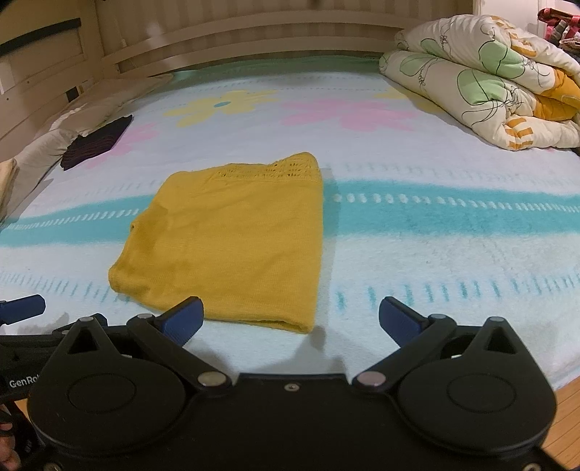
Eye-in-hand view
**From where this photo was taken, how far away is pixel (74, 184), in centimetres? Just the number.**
46.0

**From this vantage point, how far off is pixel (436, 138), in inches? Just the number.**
17.6

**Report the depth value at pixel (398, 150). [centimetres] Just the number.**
41.3

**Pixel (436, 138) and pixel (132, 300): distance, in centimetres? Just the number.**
56.0

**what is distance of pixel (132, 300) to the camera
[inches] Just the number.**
10.2

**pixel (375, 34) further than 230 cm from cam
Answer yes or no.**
No.

